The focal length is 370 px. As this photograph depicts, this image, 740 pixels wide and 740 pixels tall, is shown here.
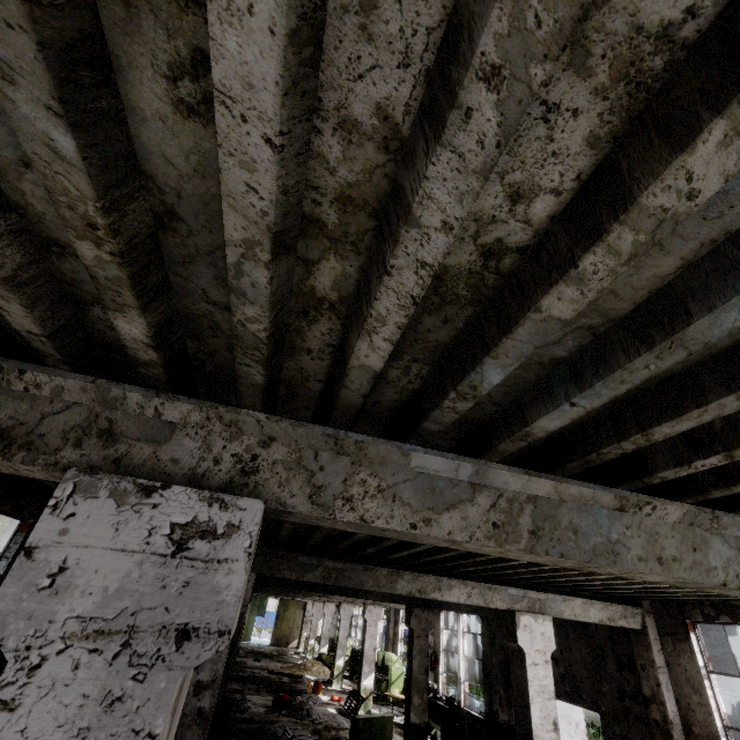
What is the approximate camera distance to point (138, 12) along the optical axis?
86 centimetres

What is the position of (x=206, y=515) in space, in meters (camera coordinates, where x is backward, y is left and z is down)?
(-1.61, 0.71, 0.63)

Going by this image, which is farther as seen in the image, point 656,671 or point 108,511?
point 656,671

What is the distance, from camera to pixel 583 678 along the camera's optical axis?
371 inches

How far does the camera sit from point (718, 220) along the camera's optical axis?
1119mm

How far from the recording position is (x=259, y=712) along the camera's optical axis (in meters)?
14.0

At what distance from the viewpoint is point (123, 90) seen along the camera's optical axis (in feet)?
3.30

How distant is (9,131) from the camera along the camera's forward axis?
1135 millimetres

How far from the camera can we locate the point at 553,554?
2070 millimetres

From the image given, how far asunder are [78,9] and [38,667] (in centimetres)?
192

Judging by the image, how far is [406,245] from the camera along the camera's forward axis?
1124 millimetres

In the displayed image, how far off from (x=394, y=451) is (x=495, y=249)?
3.67ft

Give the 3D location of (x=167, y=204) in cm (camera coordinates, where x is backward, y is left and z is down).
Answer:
(-129, 71, -58)

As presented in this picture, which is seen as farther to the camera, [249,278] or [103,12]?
[249,278]

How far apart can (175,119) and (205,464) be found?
55.2 inches

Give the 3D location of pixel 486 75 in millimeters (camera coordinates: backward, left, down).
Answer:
(-757, -238, -602)

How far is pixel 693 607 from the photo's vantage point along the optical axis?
7.45 metres

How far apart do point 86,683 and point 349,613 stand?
24806 millimetres

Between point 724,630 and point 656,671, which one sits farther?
point 724,630

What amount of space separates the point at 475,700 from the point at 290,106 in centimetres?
3087

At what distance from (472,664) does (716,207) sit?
39.0 m

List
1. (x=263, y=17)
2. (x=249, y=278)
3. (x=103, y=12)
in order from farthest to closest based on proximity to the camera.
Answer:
(x=249, y=278) > (x=103, y=12) > (x=263, y=17)

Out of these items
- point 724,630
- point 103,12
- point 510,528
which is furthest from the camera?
point 724,630
